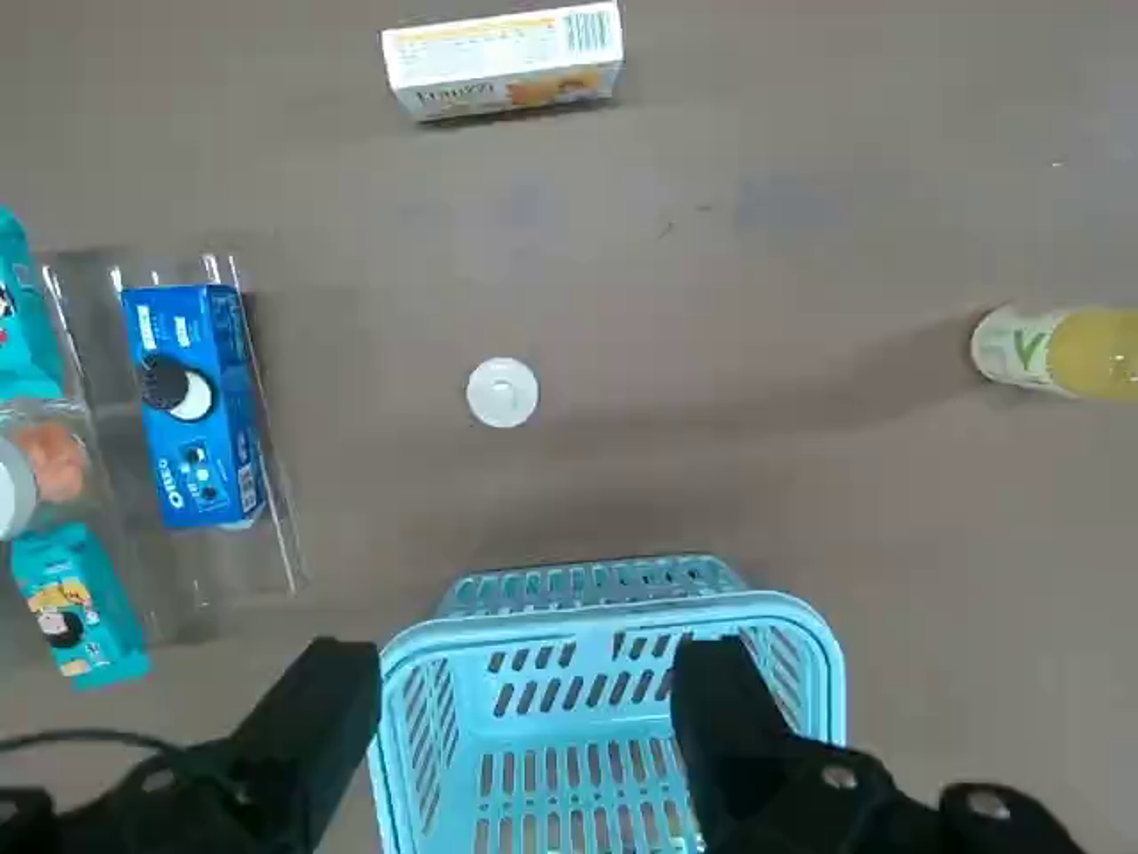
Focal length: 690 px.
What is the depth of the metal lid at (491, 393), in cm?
58.0
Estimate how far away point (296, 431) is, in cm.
58.6
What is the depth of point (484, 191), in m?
0.56
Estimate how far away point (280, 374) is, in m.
0.58
